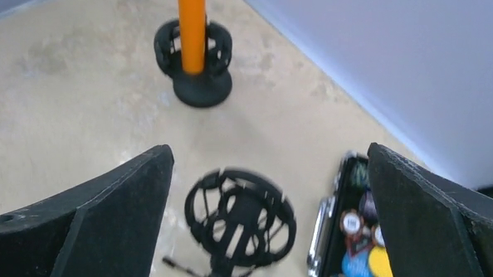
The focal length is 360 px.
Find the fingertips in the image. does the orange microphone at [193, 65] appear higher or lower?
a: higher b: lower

a

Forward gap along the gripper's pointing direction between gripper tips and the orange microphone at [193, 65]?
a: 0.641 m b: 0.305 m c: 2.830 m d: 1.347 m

b

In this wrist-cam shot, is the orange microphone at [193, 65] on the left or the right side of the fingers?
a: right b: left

b

